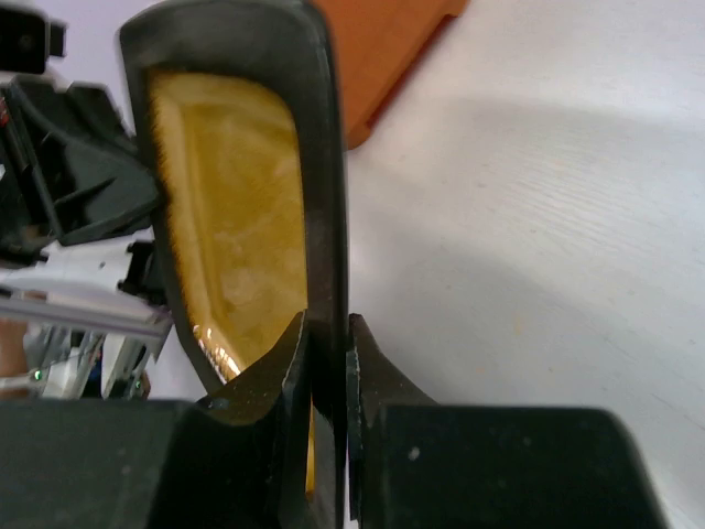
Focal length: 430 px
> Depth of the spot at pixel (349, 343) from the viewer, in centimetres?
Roughly 11.8 centimetres
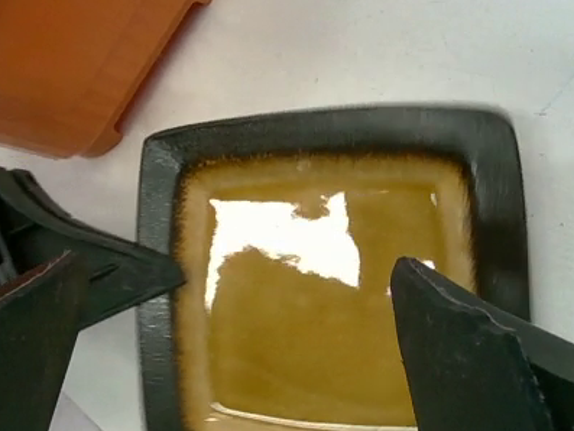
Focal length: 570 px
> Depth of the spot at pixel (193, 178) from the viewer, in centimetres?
Roughly 30.9 centimetres
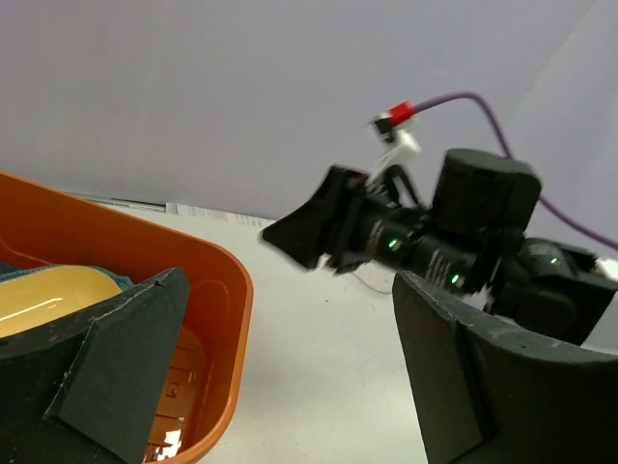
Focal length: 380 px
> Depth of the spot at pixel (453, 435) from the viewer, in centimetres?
Roughly 9.0 centimetres
